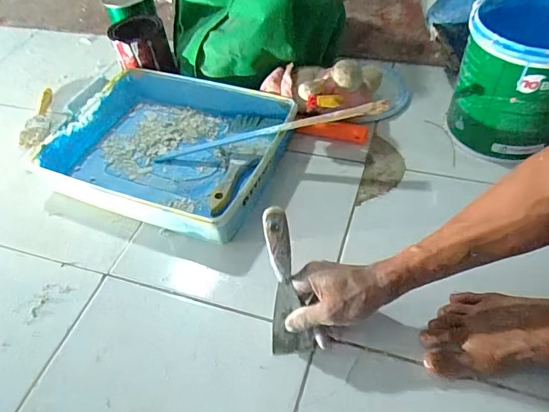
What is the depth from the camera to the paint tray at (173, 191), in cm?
70.3
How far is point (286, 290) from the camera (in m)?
0.47
